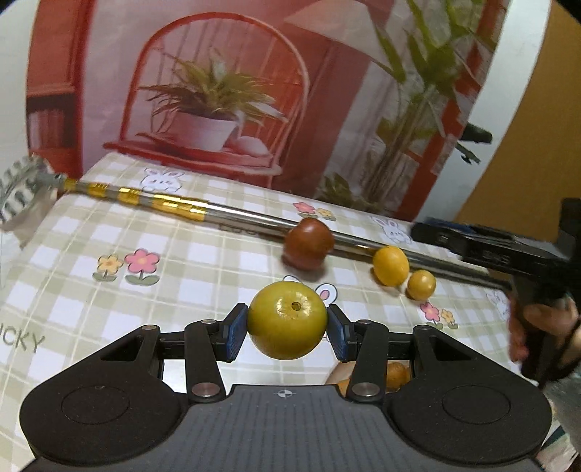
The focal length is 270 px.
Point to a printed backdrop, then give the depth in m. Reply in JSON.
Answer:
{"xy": [225, 90], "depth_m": 0.507}

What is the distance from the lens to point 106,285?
235mm

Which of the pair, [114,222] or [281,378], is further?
[114,222]

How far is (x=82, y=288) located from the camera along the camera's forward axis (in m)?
0.220

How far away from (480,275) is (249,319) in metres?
0.549

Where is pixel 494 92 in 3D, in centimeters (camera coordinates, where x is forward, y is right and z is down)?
(80.2, 94.0, -68.7)

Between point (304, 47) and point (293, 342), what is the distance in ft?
1.904

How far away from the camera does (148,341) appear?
7.9 cm

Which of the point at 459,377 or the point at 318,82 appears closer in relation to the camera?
the point at 459,377

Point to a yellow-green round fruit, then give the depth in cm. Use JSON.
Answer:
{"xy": [287, 319], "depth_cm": 12.4}

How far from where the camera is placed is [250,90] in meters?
0.516

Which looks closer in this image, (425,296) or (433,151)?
(425,296)

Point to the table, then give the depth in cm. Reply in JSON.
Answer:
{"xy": [181, 260], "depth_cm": 29.7}

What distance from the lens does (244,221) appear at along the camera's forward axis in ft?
1.187

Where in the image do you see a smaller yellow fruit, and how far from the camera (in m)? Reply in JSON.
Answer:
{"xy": [421, 285], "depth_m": 0.355}

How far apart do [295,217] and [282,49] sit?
367mm

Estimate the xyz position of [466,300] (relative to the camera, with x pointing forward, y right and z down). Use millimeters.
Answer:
(418, 336, 102)

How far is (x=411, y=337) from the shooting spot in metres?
0.089

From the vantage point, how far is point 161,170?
0.440 metres

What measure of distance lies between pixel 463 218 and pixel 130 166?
82.7cm

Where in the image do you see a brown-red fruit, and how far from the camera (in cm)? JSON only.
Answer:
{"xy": [308, 242], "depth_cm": 31.9}

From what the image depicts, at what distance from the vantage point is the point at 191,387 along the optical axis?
61 millimetres
